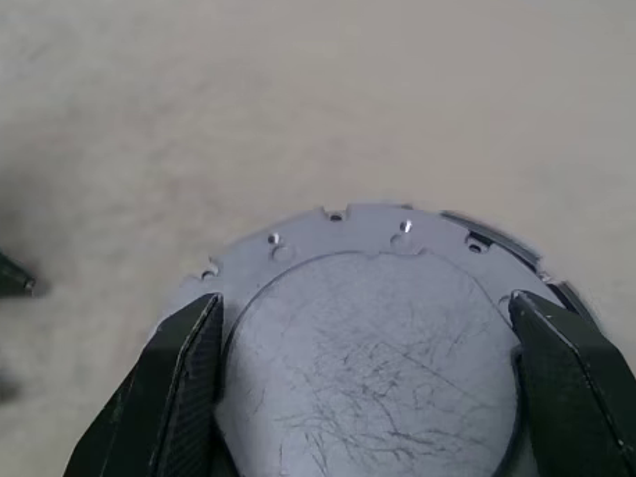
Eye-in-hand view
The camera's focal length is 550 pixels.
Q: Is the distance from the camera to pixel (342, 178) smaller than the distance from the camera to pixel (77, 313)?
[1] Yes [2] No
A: [2] No
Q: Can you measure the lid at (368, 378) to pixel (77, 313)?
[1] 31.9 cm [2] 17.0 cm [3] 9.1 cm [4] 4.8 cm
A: [3] 9.1 cm
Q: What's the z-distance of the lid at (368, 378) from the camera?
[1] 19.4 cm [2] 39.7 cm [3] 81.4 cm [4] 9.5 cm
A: [4] 9.5 cm
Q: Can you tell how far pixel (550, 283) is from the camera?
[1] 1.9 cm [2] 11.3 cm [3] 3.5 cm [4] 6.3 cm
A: [2] 11.3 cm
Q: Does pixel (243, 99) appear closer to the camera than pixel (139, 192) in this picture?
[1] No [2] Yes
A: [1] No
